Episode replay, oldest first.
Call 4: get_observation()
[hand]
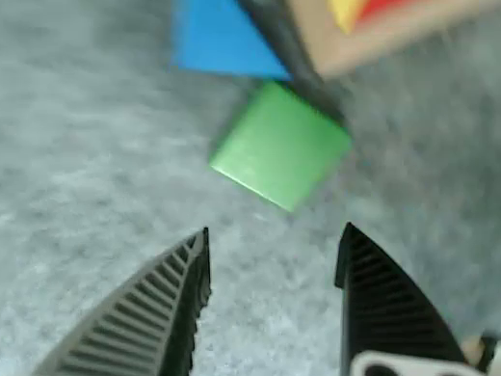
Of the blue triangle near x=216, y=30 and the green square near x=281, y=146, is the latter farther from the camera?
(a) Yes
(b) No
a
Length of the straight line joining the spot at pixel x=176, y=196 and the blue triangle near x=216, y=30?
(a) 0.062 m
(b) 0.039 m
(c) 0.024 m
a
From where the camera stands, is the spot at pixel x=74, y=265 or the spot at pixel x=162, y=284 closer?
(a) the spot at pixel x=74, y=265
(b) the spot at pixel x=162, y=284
b
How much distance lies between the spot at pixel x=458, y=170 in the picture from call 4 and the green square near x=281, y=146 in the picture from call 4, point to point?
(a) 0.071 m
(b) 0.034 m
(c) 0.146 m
a
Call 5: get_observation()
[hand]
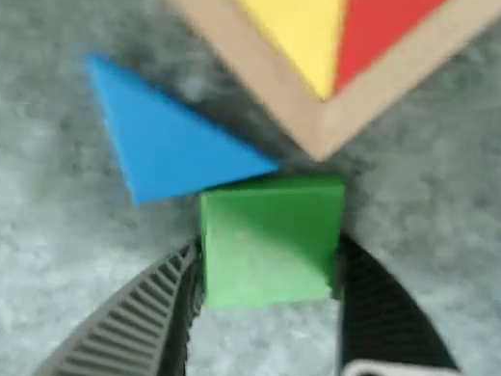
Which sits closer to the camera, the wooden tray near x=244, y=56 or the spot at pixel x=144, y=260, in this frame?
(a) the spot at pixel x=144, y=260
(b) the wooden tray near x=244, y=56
b
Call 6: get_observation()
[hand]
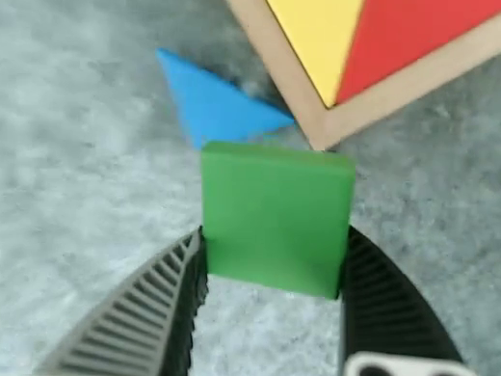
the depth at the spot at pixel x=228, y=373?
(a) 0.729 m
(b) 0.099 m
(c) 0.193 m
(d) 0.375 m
c
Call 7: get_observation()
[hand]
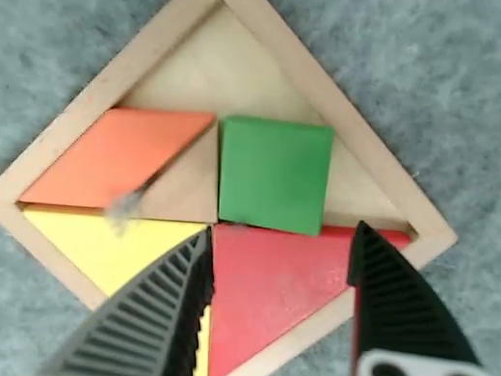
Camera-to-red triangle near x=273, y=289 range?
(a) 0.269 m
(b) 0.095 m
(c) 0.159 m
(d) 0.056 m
c
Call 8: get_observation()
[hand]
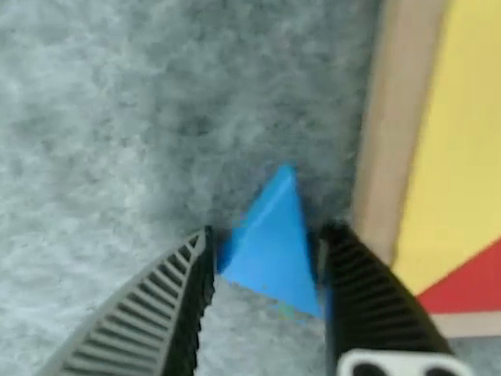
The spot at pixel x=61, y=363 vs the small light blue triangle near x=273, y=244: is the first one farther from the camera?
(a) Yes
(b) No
b
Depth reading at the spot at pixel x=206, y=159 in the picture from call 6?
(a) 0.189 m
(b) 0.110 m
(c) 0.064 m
b
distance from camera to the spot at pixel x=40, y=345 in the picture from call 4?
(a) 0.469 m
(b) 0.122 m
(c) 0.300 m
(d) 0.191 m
d
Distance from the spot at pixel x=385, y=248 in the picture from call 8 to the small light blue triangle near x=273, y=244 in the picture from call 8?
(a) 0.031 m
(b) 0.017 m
a
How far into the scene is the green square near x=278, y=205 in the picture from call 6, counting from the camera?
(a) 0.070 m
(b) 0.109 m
b
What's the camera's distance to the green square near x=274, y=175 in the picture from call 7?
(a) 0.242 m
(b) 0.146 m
b
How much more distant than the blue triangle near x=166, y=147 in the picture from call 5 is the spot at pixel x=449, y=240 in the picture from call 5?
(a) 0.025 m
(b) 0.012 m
a
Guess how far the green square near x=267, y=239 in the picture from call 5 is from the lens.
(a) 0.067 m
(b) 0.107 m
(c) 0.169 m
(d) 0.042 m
b
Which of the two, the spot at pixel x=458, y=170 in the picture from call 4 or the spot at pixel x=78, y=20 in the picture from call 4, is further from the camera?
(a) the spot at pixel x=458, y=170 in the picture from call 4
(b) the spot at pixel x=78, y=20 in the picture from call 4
a
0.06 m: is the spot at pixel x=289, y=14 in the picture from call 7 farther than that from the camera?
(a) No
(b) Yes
b
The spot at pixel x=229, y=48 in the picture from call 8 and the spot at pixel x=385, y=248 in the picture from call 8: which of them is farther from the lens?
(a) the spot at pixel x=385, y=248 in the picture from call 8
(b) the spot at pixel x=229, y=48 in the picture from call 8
a
